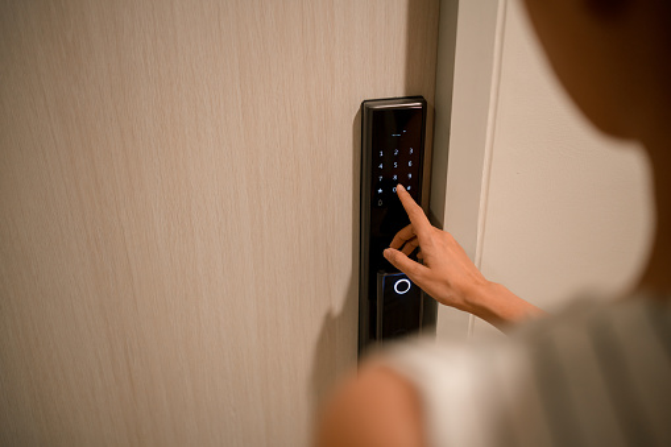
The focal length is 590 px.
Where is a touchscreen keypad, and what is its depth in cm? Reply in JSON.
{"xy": [396, 154], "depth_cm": 75.1}
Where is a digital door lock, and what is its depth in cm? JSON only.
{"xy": [388, 218], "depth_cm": 78.2}
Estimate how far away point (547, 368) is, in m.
0.36
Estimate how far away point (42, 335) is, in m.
0.87
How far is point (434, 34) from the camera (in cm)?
73.5
